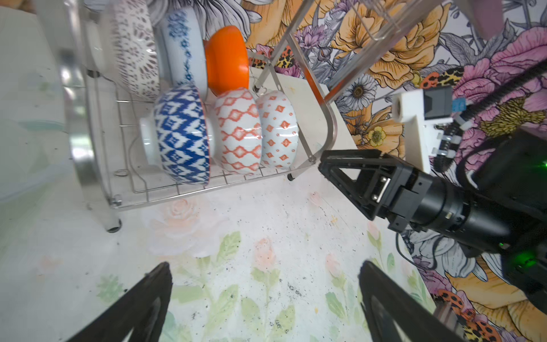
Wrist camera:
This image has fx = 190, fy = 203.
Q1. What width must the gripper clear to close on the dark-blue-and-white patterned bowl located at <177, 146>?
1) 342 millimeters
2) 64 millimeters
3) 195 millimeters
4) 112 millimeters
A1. 2

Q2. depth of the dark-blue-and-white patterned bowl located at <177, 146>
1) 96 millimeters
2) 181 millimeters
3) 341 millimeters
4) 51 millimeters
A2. 2

